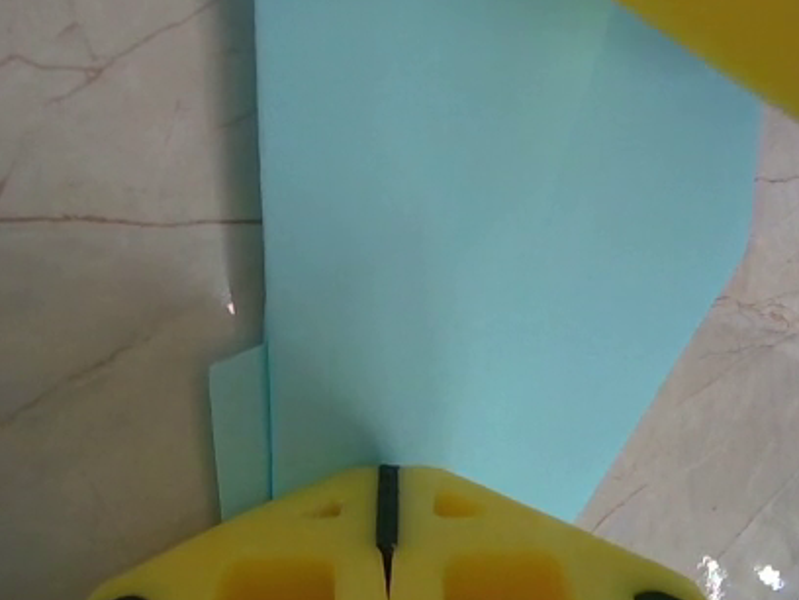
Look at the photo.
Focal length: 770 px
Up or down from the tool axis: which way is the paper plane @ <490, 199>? up
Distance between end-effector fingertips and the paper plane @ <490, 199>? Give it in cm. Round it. 4 centimetres
